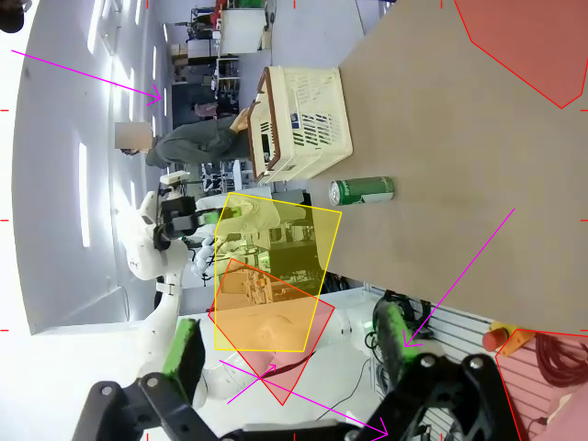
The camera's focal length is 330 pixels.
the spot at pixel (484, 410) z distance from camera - 7 cm.
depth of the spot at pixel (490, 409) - 7 cm.
